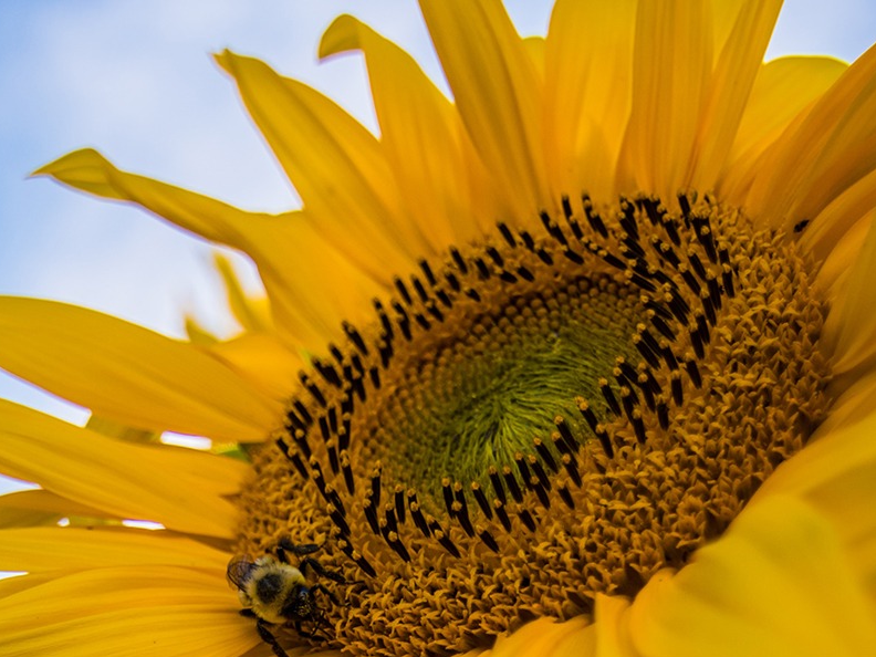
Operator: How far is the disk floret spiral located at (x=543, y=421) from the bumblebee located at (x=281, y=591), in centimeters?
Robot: 5.4
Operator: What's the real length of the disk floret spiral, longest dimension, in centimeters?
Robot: 10.1
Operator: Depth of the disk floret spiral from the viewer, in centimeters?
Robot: 28.3
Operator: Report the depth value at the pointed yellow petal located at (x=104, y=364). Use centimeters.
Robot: 30.2
